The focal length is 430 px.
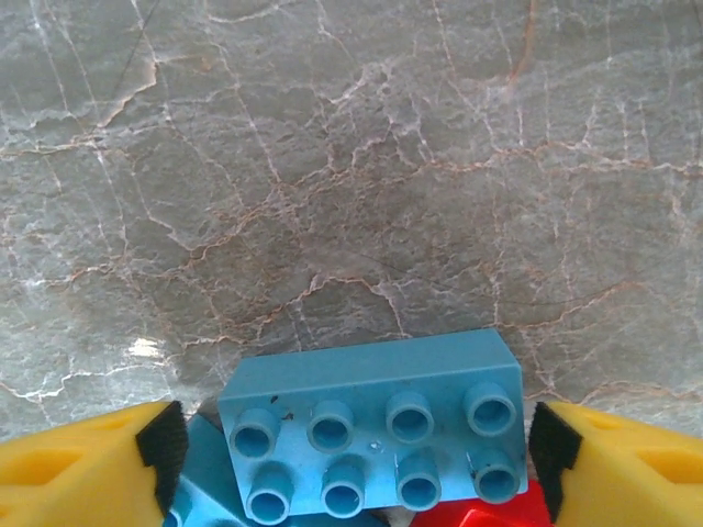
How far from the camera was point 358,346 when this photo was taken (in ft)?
0.34

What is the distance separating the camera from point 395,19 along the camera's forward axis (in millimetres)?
88

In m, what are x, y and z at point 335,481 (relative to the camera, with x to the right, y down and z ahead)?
(-0.004, 0.047, 0.091)

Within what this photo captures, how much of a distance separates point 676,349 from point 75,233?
0.15m

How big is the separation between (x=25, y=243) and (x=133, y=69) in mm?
50

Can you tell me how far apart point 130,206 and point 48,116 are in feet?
0.09

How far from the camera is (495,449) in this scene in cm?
9.0

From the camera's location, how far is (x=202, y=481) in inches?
3.89

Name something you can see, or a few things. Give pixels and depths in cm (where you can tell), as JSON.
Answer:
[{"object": "light blue eight-stud brick", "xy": [375, 423], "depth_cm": 9.0}, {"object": "red brick", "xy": [494, 514]}]

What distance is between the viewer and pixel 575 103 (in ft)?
0.30

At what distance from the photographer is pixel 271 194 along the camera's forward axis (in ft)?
0.32

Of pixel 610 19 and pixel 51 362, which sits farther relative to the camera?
pixel 51 362

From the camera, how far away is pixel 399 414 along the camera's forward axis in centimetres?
8.9

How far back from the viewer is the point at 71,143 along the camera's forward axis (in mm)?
97

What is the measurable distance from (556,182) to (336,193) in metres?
0.05

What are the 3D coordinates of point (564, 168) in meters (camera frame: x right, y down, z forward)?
(0.046, -0.020, 0.095)
